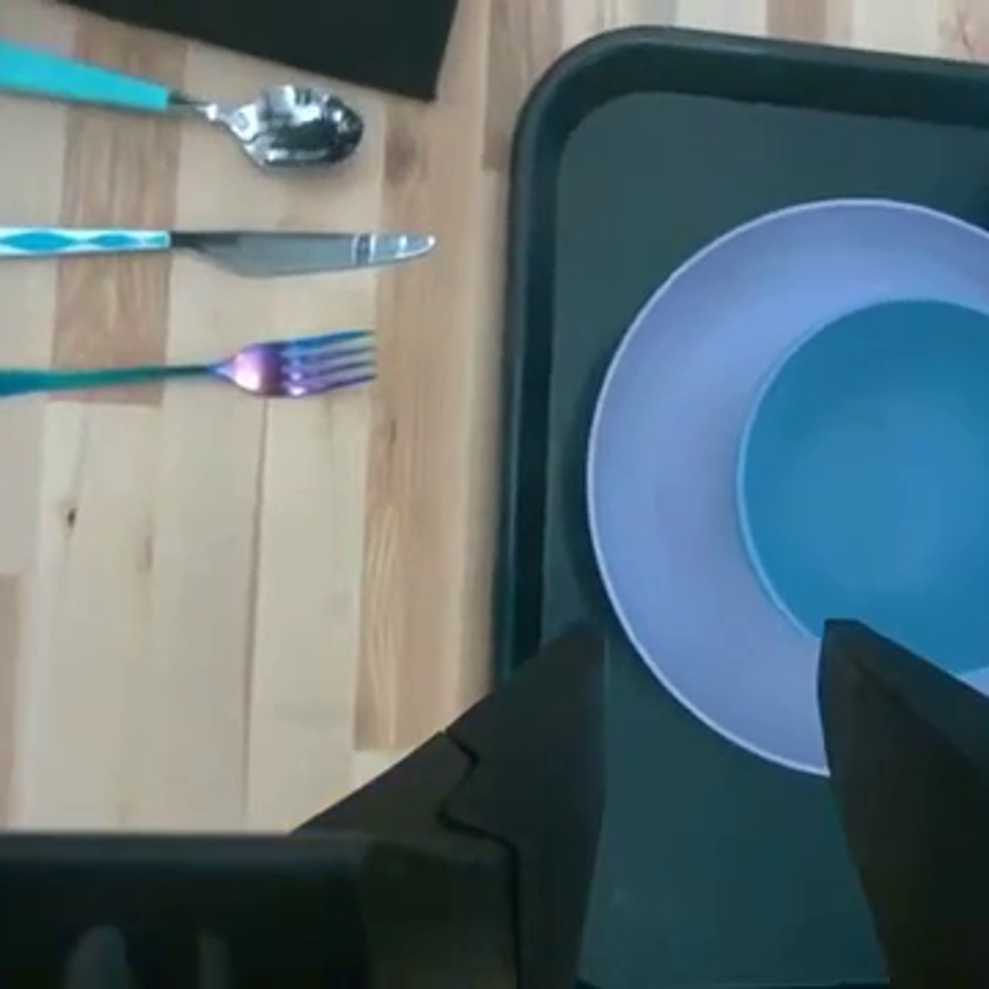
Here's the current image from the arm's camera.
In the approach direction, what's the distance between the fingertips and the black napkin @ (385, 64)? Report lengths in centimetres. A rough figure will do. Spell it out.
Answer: thirty-five centimetres
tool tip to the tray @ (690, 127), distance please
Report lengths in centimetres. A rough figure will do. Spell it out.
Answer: thirty-six centimetres
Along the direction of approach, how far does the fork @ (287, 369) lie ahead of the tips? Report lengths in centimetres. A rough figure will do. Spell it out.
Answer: twenty-nine centimetres
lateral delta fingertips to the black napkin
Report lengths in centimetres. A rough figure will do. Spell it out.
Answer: twelve centimetres to the left
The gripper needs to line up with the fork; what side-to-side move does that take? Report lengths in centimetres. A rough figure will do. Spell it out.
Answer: sixteen centimetres to the left
